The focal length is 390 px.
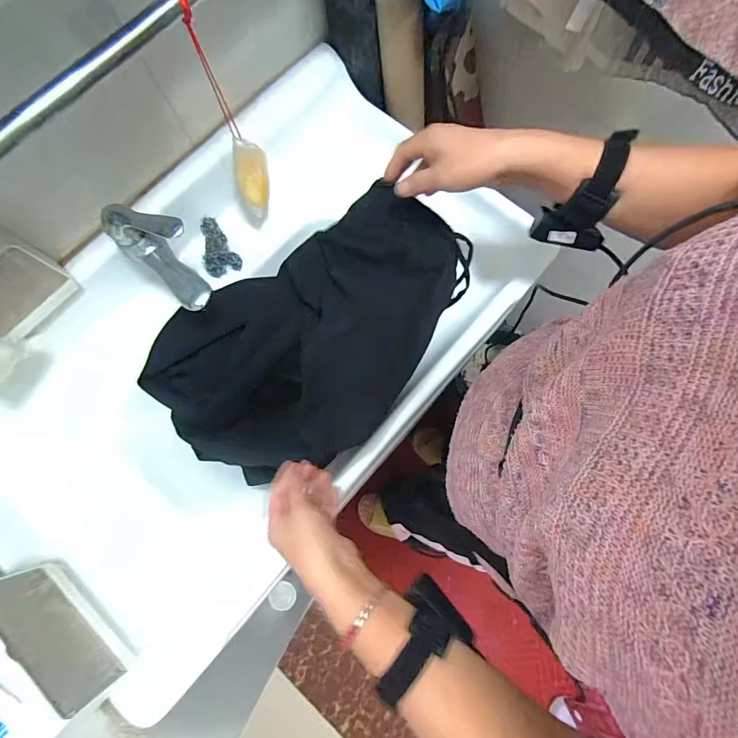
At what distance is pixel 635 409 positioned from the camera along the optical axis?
200 mm

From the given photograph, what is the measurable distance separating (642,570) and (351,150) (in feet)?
2.165

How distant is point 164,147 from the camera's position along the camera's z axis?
518 mm

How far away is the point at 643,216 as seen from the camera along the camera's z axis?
0.340 m

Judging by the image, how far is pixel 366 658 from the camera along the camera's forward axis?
12.01 inches

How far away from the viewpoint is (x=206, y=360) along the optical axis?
0.552 m

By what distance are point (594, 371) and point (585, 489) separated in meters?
0.076

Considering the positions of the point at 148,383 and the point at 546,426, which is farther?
the point at 148,383

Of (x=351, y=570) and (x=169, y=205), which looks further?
(x=169, y=205)

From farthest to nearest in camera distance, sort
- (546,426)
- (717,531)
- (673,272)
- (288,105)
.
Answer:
(288,105) > (546,426) > (673,272) > (717,531)

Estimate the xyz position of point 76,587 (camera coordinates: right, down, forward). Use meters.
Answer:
(-0.342, 0.256, 0.456)

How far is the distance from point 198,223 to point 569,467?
59.1 centimetres

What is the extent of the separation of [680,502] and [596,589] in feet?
0.181

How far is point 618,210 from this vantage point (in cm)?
34.5

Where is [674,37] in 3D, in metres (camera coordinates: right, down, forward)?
(0.245, -0.266, 0.308)

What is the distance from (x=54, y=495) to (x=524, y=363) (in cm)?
57.4

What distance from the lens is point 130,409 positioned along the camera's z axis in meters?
0.574

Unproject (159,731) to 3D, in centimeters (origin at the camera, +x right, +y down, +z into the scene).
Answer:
(-24.1, 41.8, 44.6)

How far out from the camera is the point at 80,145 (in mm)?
480

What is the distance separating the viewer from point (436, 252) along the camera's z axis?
490 mm

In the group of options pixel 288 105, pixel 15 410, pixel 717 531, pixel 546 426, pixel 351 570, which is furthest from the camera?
pixel 288 105

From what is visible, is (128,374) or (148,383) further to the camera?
(128,374)

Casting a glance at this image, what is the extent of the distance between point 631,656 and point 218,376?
511mm
